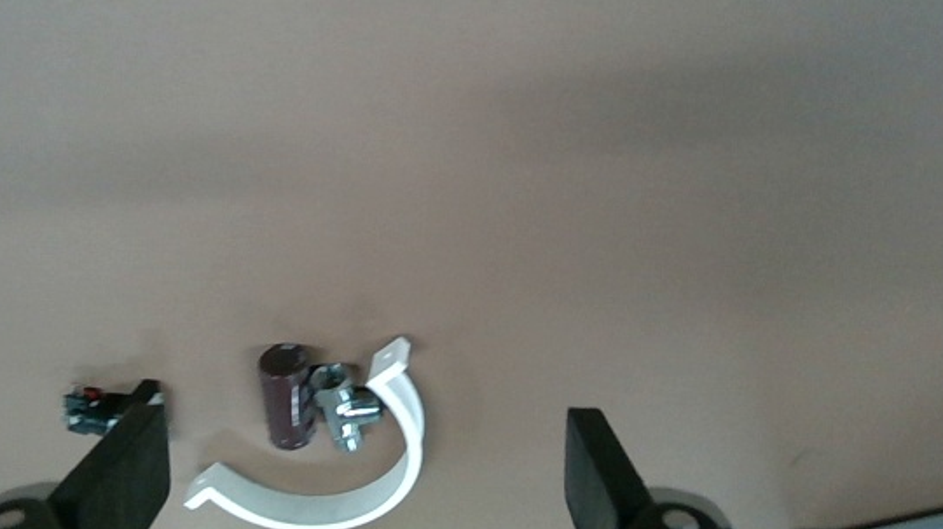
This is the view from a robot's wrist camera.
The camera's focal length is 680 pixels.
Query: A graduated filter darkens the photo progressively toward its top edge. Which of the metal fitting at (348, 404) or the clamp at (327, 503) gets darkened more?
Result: The metal fitting
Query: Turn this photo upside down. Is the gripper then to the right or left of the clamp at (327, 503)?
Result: Left
